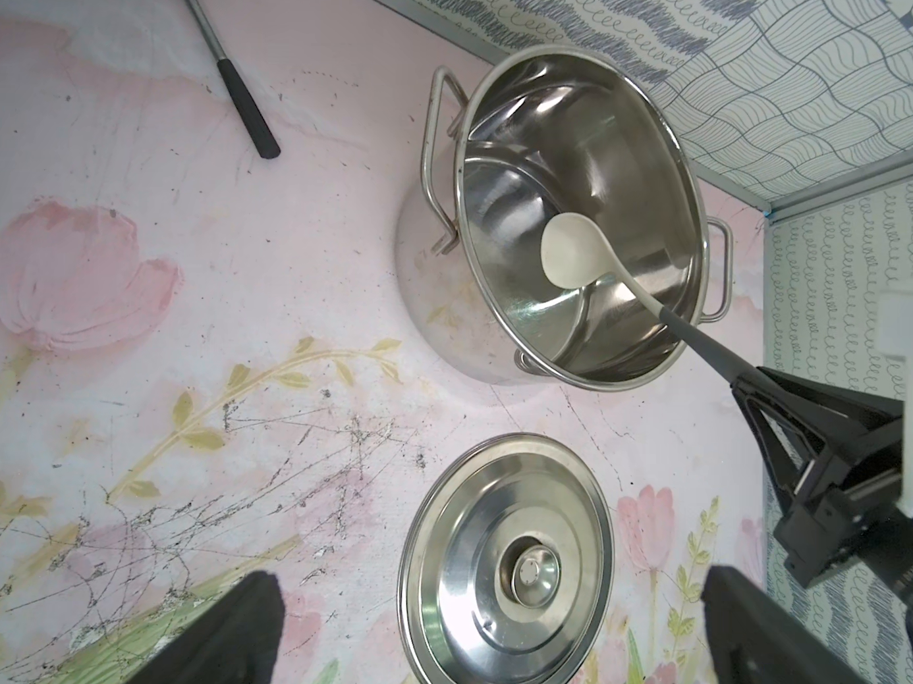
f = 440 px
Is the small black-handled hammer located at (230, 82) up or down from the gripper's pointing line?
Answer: up
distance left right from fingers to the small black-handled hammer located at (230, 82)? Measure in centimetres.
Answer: 22.3 centimetres left
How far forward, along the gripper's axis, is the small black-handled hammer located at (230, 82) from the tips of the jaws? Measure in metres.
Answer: 0.371 metres
